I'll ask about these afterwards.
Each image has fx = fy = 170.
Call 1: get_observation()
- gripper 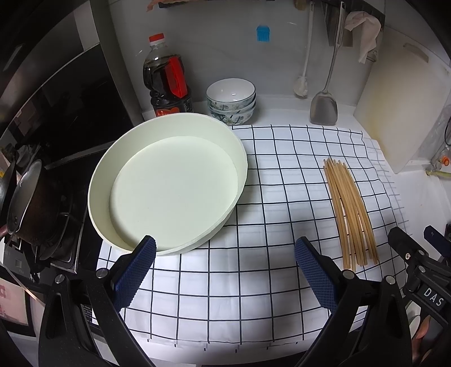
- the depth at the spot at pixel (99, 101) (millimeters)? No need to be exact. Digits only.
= 303
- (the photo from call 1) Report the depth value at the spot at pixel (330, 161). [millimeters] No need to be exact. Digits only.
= 346
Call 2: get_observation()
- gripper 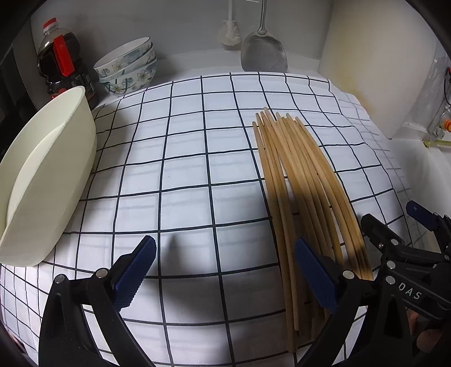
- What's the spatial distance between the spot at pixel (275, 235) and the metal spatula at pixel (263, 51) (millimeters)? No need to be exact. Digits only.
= 301
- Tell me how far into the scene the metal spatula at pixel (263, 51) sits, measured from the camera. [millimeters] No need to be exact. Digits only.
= 231
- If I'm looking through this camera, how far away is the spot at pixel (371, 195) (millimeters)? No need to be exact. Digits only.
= 150
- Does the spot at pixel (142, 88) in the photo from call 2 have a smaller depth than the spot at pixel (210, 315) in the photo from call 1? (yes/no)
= no
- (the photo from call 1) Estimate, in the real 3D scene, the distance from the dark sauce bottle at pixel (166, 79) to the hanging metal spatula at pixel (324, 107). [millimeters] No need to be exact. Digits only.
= 392
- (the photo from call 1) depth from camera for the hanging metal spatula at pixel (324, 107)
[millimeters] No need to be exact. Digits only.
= 367
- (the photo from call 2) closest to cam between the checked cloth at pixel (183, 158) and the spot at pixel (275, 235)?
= spot at pixel (275, 235)
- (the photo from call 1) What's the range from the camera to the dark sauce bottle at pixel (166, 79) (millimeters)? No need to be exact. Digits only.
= 298
